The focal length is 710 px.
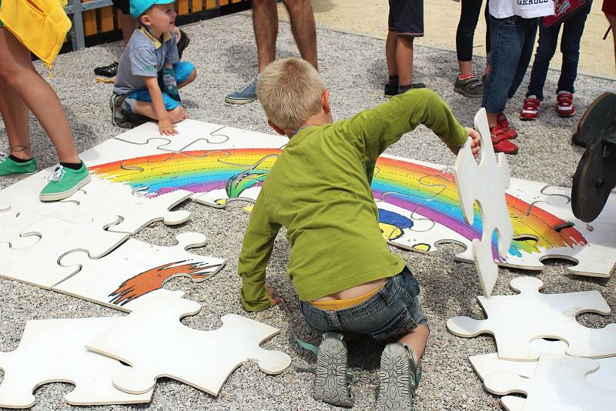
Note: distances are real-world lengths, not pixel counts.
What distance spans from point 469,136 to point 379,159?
4.96 feet

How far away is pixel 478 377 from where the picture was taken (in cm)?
250

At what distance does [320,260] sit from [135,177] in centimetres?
189

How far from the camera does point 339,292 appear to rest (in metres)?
2.32

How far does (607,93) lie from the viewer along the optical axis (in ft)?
10.3

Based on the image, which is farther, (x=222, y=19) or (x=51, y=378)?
(x=222, y=19)

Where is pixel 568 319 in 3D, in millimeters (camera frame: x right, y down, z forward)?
(997, 434, 2715)

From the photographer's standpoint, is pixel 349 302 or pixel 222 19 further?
pixel 222 19

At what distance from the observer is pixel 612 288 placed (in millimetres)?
3008

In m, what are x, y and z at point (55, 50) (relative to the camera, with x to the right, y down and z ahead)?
(-1.28, -0.78, 3.59)

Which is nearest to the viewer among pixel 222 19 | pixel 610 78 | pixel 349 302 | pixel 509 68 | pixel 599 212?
pixel 349 302

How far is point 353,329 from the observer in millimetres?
2391

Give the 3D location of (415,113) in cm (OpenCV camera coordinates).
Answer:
(36, -31, 237)

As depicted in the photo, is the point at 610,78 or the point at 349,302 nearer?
the point at 349,302

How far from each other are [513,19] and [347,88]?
5.16ft

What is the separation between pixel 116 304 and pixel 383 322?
1.12 metres

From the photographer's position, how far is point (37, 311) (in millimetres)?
2838

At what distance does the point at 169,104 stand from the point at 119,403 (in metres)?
2.64

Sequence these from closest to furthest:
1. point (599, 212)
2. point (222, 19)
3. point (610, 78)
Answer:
point (599, 212) → point (610, 78) → point (222, 19)

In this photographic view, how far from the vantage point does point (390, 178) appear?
153 inches

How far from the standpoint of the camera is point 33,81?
3.59 metres

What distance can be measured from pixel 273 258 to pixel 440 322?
0.82 m

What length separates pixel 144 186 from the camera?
3.80 meters
